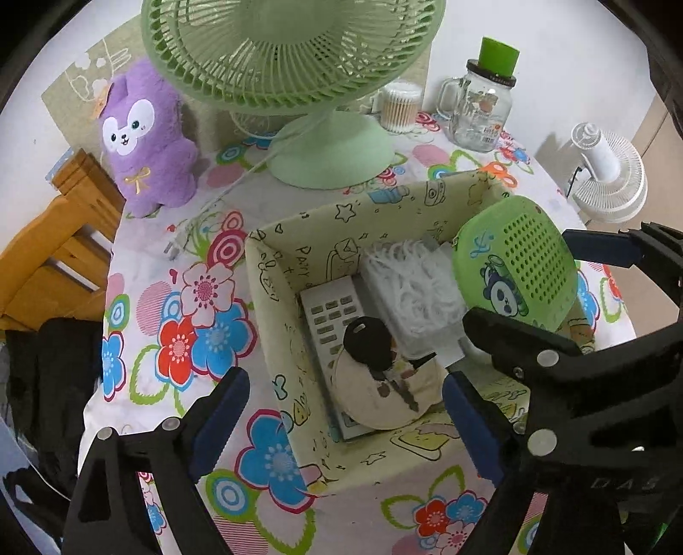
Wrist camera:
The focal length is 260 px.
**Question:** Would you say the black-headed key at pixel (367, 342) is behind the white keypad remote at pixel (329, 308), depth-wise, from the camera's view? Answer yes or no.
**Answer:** no

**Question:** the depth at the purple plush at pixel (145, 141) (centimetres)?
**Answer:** 20.1 centimetres, roughly.

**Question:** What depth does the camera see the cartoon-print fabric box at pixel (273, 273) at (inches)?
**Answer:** About 6.3 inches.

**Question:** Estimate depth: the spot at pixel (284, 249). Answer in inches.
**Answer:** It's roughly 6.5 inches from the lens.

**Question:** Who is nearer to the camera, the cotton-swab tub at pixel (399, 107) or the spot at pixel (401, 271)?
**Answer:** Looks like the spot at pixel (401, 271).

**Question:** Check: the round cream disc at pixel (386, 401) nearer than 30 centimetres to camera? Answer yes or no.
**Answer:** yes

